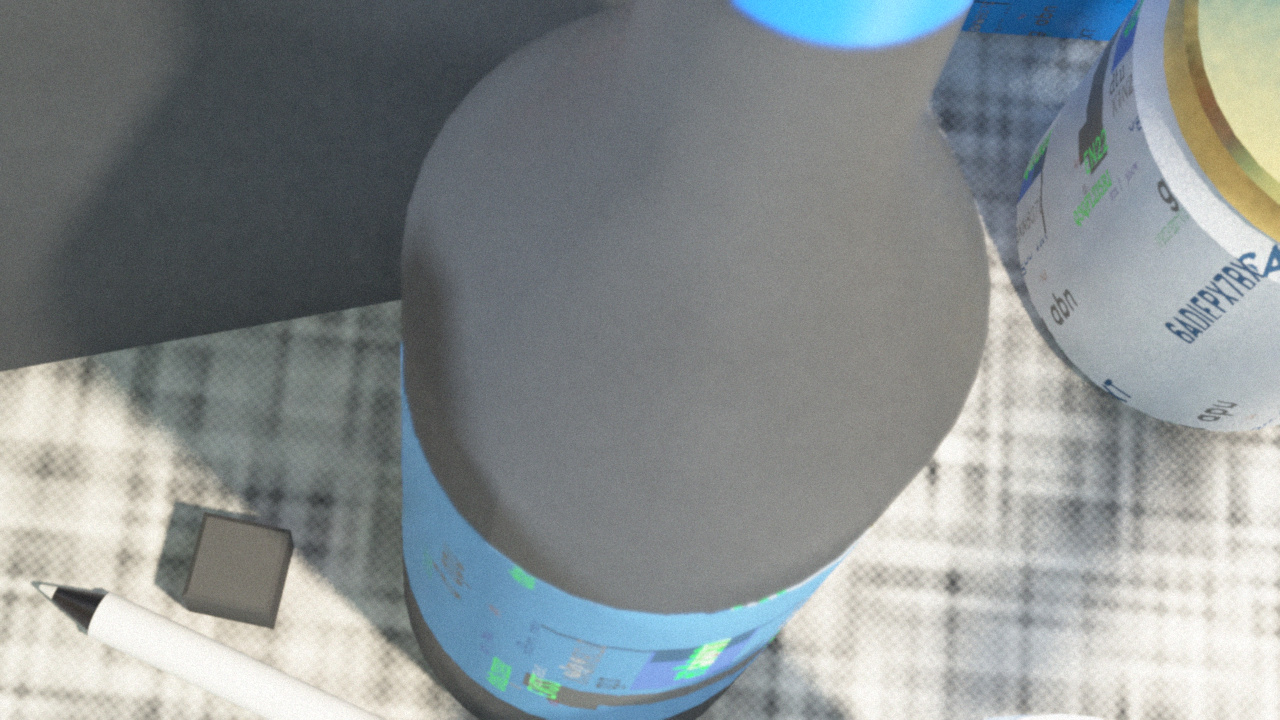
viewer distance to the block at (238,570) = 17.1 in
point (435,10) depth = 13.6 in
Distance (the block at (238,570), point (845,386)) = 8.4 in
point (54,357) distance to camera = 18.1 in
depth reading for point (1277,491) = 18.9 in
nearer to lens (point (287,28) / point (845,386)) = Point (845,386)
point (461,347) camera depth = 10.5 in
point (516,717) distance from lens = 16.6 in
